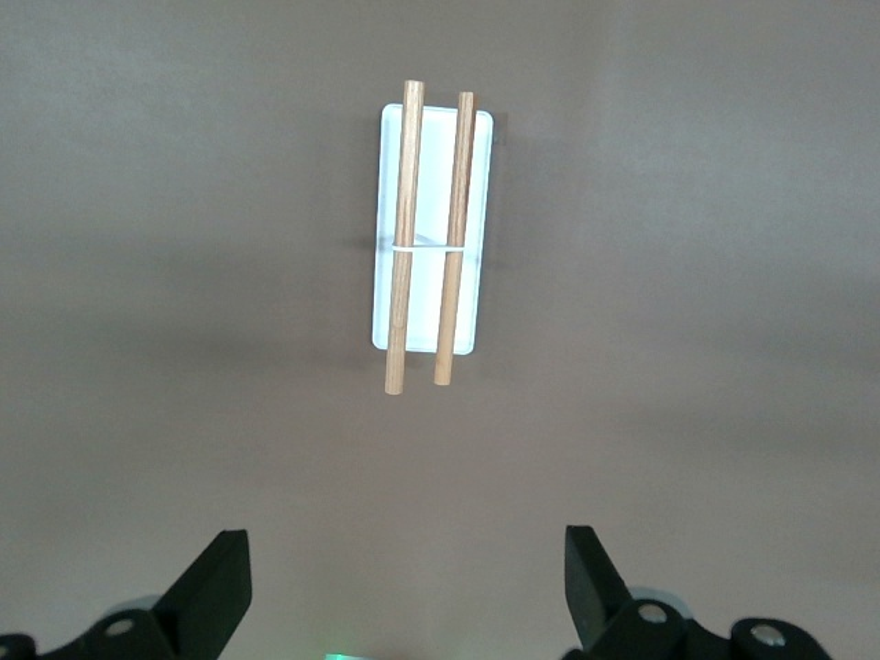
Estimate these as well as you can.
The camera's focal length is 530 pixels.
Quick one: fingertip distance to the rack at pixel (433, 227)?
My estimate: 36.0 cm.
